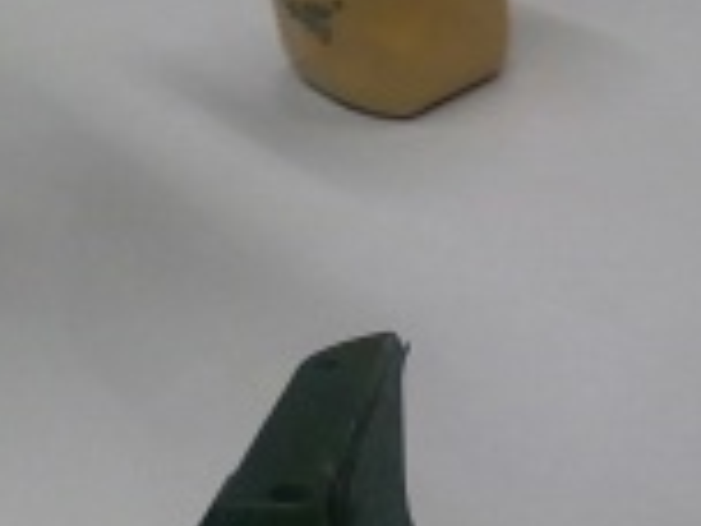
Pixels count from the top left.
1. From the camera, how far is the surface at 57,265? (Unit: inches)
Approximately 12.0in.
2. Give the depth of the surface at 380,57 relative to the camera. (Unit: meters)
Approximately 0.328m.
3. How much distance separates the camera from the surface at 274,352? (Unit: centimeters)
Approximately 25.8cm.
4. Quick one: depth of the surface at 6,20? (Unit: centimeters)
Approximately 45.6cm.
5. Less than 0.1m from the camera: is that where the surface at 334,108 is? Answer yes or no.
No.
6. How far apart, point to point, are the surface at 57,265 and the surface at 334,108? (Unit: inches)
Approximately 4.2in.
